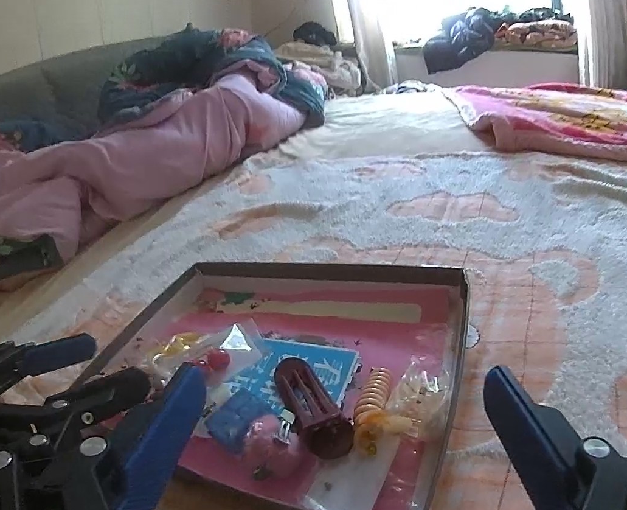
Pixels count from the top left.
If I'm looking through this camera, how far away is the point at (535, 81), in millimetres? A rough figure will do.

2108 mm

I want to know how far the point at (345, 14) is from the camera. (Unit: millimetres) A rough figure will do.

2257 mm

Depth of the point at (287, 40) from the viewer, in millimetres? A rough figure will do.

2571 mm

